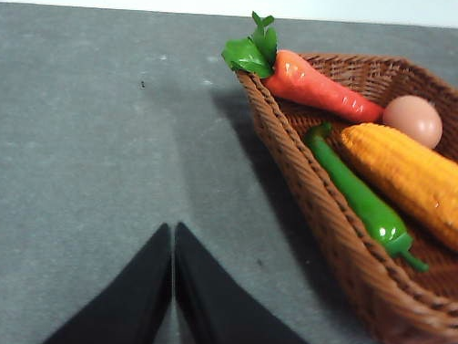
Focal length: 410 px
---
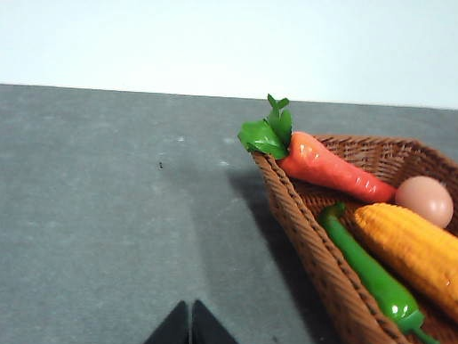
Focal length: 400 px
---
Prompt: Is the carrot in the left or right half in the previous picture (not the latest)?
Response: Right.

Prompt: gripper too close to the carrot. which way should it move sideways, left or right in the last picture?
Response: Left.

